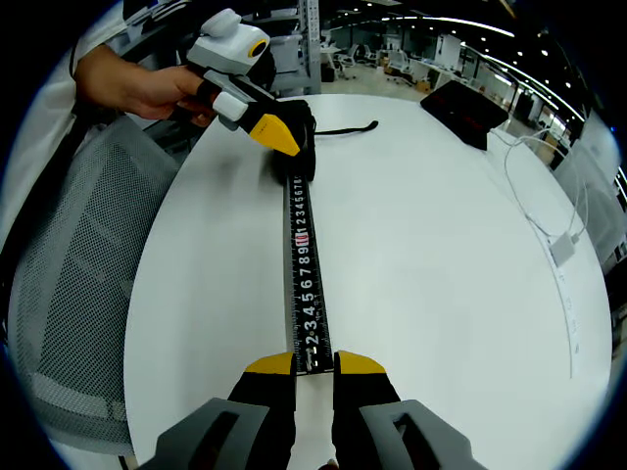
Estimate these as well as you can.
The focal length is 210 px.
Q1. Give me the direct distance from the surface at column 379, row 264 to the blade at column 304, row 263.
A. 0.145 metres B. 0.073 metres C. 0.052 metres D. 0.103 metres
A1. B. 0.073 metres

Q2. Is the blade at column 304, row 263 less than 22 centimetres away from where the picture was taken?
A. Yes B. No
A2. A. Yes

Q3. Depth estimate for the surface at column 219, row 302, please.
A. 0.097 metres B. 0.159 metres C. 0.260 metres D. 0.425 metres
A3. B. 0.159 metres

